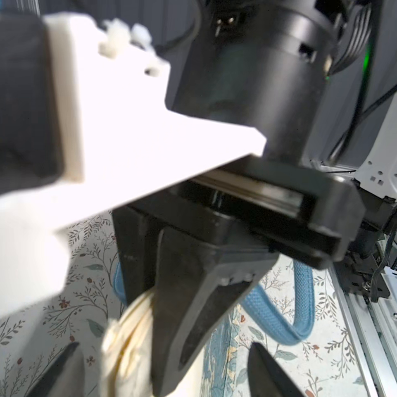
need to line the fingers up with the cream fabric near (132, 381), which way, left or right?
Left
